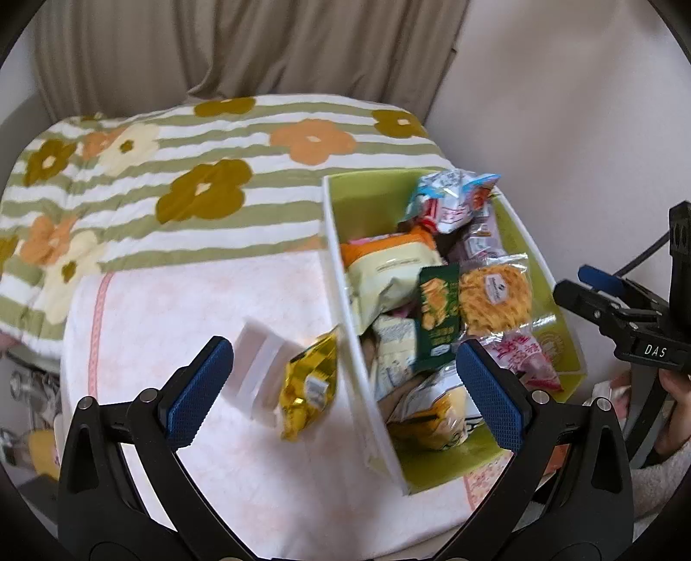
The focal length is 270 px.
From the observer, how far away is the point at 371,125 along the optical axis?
3.104 ft

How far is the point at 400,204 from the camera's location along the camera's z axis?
338 millimetres

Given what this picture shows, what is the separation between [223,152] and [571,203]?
108.9cm

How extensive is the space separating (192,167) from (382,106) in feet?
2.85

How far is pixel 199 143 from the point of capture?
2.396 feet

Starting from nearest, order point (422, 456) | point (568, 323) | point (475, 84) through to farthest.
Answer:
point (422, 456)
point (568, 323)
point (475, 84)

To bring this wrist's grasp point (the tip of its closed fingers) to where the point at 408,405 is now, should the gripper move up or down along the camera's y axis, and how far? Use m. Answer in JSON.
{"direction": "down", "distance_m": 0.080}

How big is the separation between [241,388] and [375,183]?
269 millimetres

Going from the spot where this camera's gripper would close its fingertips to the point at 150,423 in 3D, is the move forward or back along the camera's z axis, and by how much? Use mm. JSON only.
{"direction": "back", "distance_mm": 81}

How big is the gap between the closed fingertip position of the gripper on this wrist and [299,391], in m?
0.12

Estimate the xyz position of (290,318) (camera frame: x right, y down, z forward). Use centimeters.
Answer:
(-6.8, 6.3, 31.0)

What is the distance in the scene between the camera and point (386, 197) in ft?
1.05

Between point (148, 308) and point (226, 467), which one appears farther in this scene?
point (148, 308)

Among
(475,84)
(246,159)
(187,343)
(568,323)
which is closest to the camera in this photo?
(568,323)

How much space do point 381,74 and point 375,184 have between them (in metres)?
1.12

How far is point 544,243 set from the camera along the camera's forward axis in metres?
0.69

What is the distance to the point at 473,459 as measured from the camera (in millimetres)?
154

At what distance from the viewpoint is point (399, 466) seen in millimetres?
139

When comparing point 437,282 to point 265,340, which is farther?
point 265,340

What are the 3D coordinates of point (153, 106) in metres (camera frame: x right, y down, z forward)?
(-0.959, -0.794, 0.878)

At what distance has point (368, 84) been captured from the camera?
1.10m

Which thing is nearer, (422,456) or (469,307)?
(422,456)

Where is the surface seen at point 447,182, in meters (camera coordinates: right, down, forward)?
(0.116, -0.097, 0.282)

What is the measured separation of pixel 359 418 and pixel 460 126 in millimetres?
1187

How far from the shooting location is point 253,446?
221 mm

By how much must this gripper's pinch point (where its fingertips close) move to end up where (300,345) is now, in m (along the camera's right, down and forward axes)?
(-0.053, 0.056, 0.162)

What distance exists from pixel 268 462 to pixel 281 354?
0.13 metres
